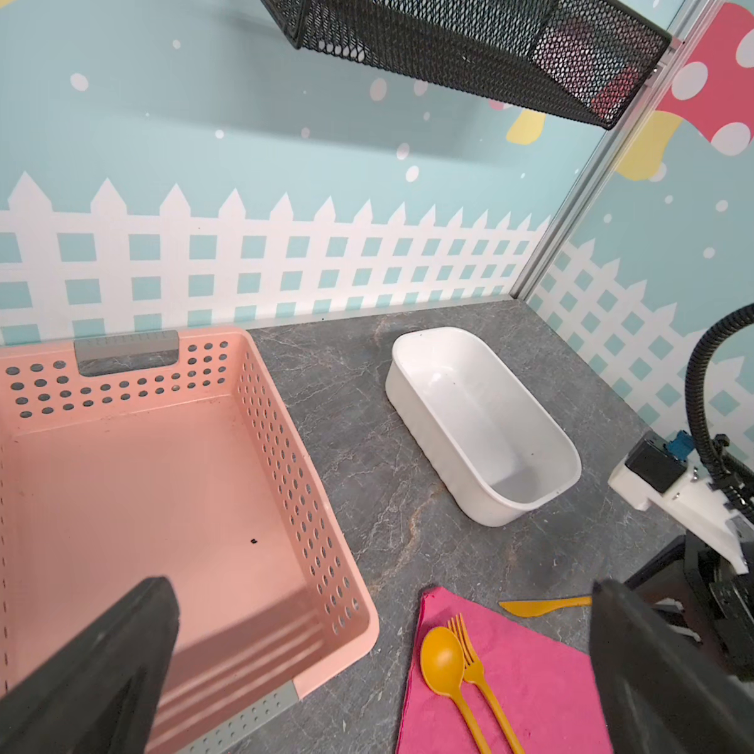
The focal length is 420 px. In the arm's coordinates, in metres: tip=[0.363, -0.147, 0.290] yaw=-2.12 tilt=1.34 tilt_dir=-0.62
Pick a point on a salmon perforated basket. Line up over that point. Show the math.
Salmon perforated basket: pixel (130, 475)
Going straight down, the gripper lands: below the image
Gap right in the image ≈ -0.142 m
Gap up in the image ≈ 0.185 m
Image right, in the arm's axes = (cos(yaw), sin(yaw)) = (cos(-2.12), sin(-2.12)) = (-0.522, -0.853)
Image up, in the arm's axes = (-sin(yaw), cos(yaw)) = (0.853, -0.522)
Move = gap right × image right + gap up × image up = -0.142 × (-0.522, -0.853) + 0.185 × (0.853, -0.522) = (0.232, 0.025) m
Target = tip + move = (0.363, -0.147) + (0.232, 0.025) = (0.595, -0.122) m
Length of the move = √(0.232² + 0.025²) = 0.233 m
Lined up before moving (within 0.02 m)? 0.233 ≥ 0.02, so no
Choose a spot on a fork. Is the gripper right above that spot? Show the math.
Fork: pixel (474, 668)
Going straight down, the gripper lands: below the image
Gap right in the image ≈ 0.176 m
Gap up in the image ≈ 0.074 m
Image right, in the arm's axes = (cos(yaw), sin(yaw)) = (cos(-2.12), sin(-2.12)) = (-0.522, -0.853)
Image up, in the arm's axes = (-sin(yaw), cos(yaw)) = (0.853, -0.522)
Move = gap right × image right + gap up × image up = 0.176 × (-0.522, -0.853) + 0.074 × (0.853, -0.522) = (-0.029, -0.189) m
Target = tip + move = (0.363, -0.147) + (-0.029, -0.189) = (0.334, -0.336) m
Length of the move = √((-0.029)² + (-0.189)²) = 0.191 m
Lined up (within 0.02 m)? 0.191 ≥ 0.02, so no
